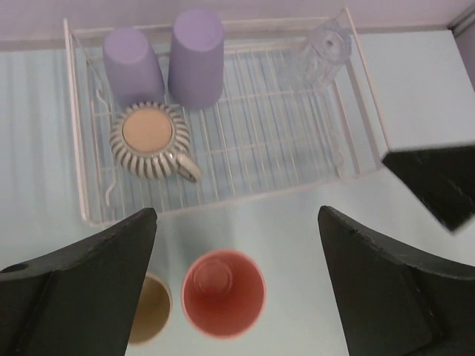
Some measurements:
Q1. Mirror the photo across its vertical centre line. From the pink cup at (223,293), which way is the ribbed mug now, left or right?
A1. right

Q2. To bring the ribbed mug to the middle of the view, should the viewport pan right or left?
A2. left

